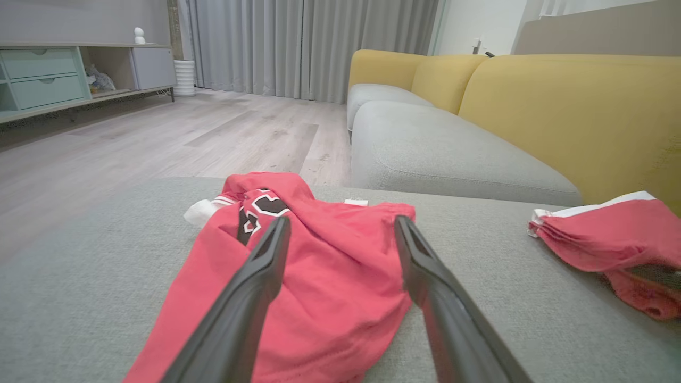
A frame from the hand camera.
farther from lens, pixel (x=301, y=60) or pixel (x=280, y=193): pixel (x=301, y=60)
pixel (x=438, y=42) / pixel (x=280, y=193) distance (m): 3.33
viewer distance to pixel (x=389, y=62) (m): 2.56
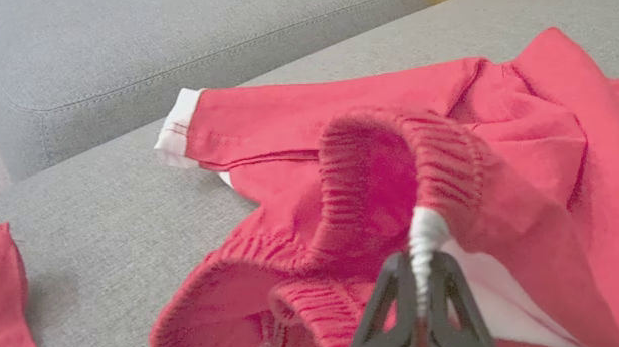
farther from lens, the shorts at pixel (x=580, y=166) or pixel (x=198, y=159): pixel (x=198, y=159)
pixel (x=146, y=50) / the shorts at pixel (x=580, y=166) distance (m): 0.52
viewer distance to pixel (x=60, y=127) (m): 0.56
